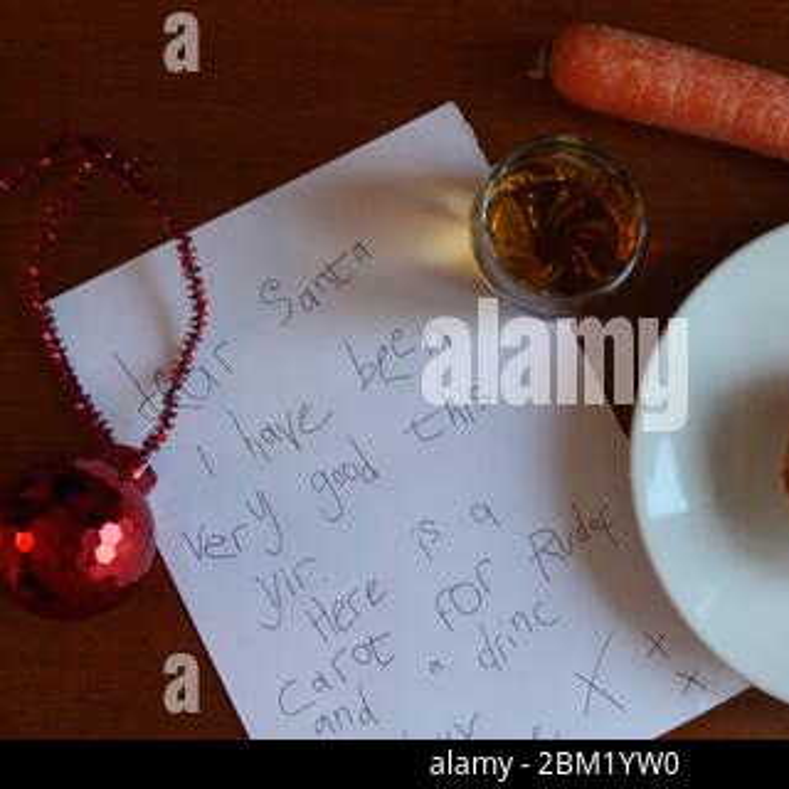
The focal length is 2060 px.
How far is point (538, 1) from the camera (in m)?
0.67
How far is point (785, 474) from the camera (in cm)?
65.1
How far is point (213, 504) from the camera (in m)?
0.66
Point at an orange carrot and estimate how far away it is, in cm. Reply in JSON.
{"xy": [758, 119], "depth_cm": 66.0}
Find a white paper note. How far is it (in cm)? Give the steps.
Location: (383, 479)
Edges: (200, 228), (575, 735)
Size in the image = sqrt((575 - 200)^2 + (735 - 228)^2) = 631 px
Real size: about 20.3 cm
Distance = focal length * real size / size in the image = 2060 * 20.3 / 631 = 66.3 cm
